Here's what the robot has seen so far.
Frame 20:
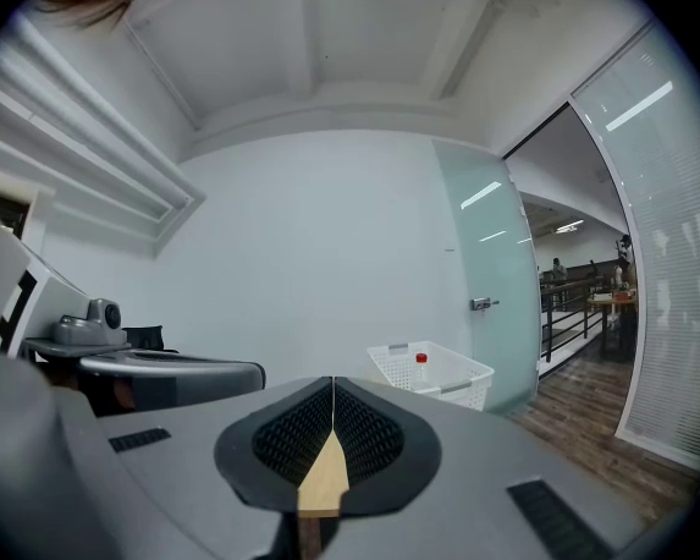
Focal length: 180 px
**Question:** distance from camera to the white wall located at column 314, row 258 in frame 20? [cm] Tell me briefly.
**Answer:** Estimated at 118 cm.

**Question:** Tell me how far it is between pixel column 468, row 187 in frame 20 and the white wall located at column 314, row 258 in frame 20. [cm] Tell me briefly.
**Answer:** I'd say 134 cm.

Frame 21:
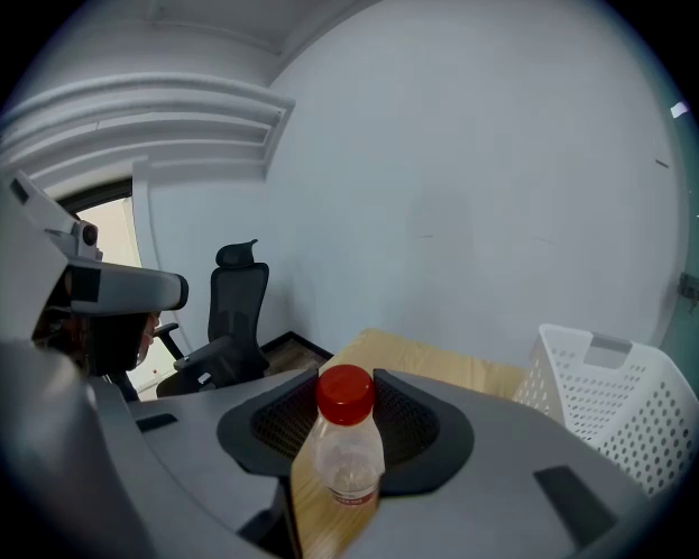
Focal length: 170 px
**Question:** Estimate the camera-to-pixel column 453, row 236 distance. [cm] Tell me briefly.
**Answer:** Roughly 58 cm.

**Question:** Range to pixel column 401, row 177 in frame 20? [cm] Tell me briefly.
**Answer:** The depth is 131 cm.

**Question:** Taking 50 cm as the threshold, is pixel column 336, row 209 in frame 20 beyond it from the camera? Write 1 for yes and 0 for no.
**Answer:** 1

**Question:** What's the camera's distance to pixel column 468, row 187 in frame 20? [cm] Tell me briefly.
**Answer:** It's 128 cm away.

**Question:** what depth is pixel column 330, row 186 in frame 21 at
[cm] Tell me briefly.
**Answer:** That's 87 cm.

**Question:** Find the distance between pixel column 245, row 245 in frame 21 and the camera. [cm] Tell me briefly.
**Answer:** Roughly 90 cm from the viewpoint.

